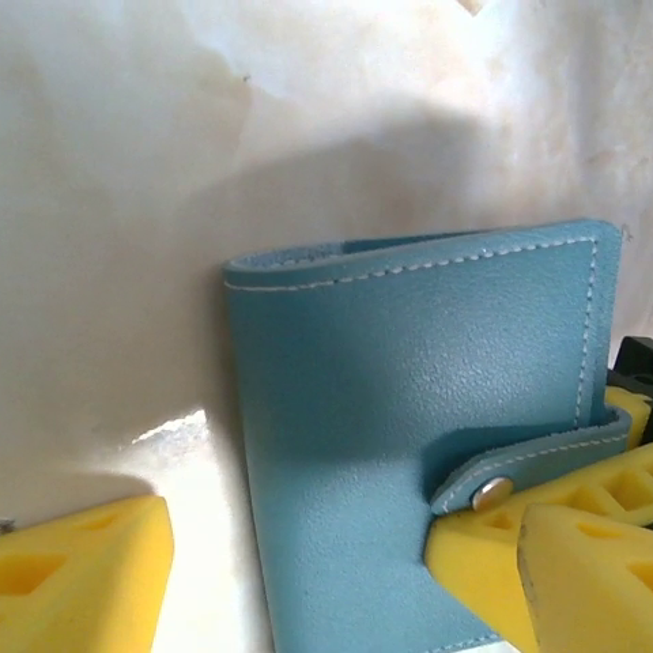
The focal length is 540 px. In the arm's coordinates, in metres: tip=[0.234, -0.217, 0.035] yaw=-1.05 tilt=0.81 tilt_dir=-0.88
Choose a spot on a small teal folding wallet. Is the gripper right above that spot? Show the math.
Small teal folding wallet: at (414, 367)
Going straight down, the gripper lands at: (308, 502)
Error right in the image ≈ 0.017 m
Error up in the image ≈ 0.025 m
Image right, in the arm's axes = (cos(yaw), sin(yaw)) = (cos(-1.05), sin(-1.05)) = (0.498, -0.867)
Image up, in the arm's axes = (-sin(yaw), cos(yaw)) = (0.867, 0.498)
Move = error right · image right + error up · image up = 0.017 · (0.498, -0.867) + 0.025 · (0.867, 0.498) = (0.030, -0.002) m
New position = tip + move = (0.234, -0.217) + (0.030, -0.002) = (0.264, -0.219) m
Distance to move = √(0.030² + (-0.002)²) = 0.030 m
Lined up (within 0.02 m)? 0.030 ≥ 0.02, so no
